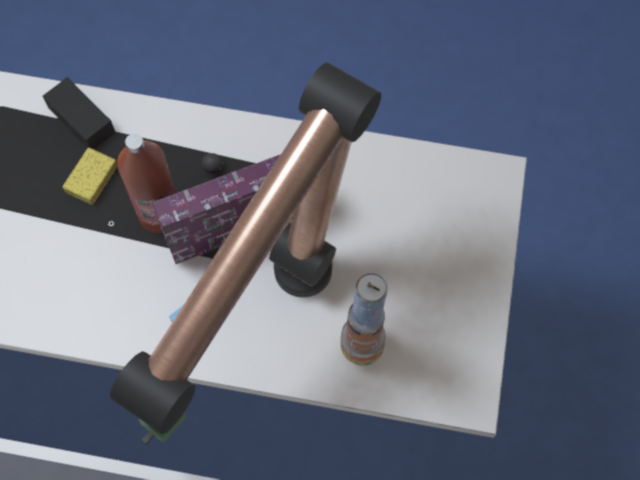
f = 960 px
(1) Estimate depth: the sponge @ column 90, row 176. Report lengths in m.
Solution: 1.96 meters.
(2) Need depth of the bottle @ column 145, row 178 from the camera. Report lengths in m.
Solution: 1.73 meters.
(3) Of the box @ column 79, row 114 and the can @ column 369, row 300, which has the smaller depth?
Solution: The can.
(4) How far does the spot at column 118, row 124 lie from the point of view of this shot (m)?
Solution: 2.05 meters.
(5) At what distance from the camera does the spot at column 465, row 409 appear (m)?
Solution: 1.82 meters.
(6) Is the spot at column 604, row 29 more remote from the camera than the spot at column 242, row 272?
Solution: Yes.
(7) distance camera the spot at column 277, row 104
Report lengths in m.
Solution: 3.07 meters.
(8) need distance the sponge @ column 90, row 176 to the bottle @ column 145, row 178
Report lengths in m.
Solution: 0.28 meters.
